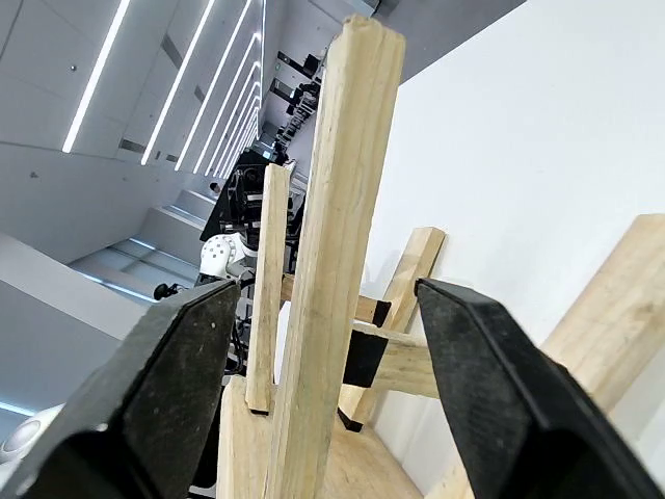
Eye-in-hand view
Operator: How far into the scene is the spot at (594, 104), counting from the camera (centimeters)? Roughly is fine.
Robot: Around 24 centimeters.
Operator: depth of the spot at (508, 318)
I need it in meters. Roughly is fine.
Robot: Around 0.07 meters.
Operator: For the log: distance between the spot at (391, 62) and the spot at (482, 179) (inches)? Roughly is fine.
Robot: Around 11 inches.
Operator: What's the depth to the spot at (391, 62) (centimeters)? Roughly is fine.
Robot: Around 8 centimeters.
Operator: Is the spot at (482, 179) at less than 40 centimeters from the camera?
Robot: Yes.
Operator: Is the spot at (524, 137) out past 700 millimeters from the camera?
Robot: No.
